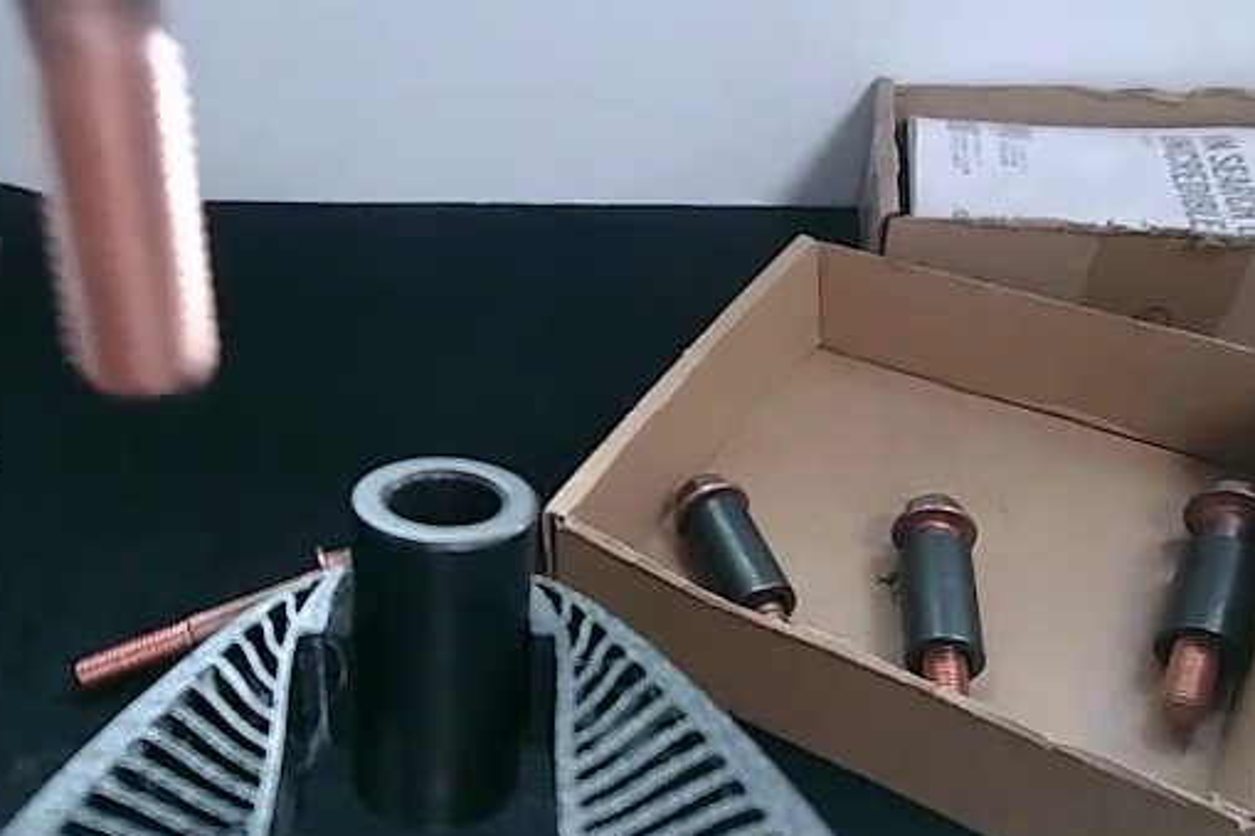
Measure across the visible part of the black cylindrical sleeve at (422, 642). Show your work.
Real span ≈ 1.9 cm
Edge pixels: (353, 642), (531, 642)
Span in the image = 531 - 353 = 178 px
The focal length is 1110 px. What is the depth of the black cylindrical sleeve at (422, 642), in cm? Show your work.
Distance from the camera = focal length * real span / span in the image = 1110 * 1.9 / 178 = 11.8 cm
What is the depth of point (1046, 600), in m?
0.28
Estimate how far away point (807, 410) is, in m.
0.35
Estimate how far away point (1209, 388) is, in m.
0.31
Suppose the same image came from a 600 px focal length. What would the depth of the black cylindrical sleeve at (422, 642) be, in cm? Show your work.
Distance from the camera = focal length * real span / span in the image = 600 * 1.9 / 178 = 6.4 cm
